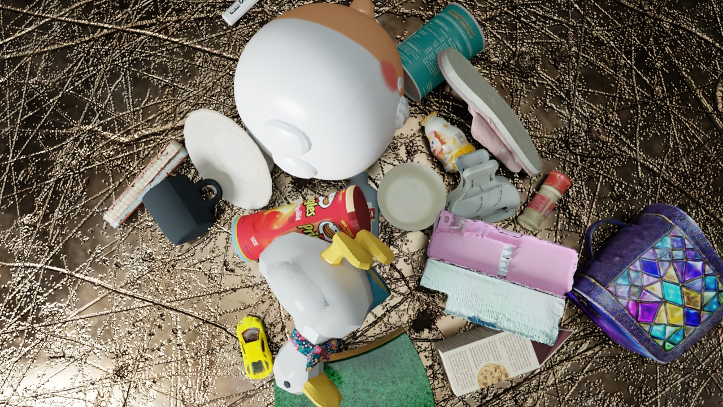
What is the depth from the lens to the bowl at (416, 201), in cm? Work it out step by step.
Edges: (377, 196), (446, 196)
Real size across the line of sight ≈ 11.8 cm
Apparent size = 446 − 377 = 69 px
Focal length ≈ 520 px
Distance = focal length × real size ÷ apparent size = 520 × 11.8 ÷ 69 = 88.9 cm
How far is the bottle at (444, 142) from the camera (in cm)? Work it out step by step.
Edges: (419, 122), (457, 171)
Real size across the line of sight ≈ 10.7 cm
Apparent size = √((457 − 419)² + (171 − 122)²) = 62 px
Distance = focal length × real size ÷ apparent size = 520 × 10.7 ÷ 62 = 89.7 cm
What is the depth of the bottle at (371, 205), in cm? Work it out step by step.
Edges: (350, 177), (378, 236)
Real size across the line of sight ≈ 11.2 cm
Apparent size = √((378 − 350)² + (236 − 177)²) = 65 px
Distance = focal length × real size ÷ apparent size = 520 × 11.2 ÷ 65 = 89.6 cm
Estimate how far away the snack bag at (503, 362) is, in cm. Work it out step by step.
Edges: (446, 373), (572, 331)
Real size across the line of sight ≈ 21.9 cm
Apparent size = √((572 − 446)² + (373 − 331)²) = 133 px
Distance = focal length × real size ÷ apparent size = 520 × 21.9 ÷ 133 = 85.6 cm
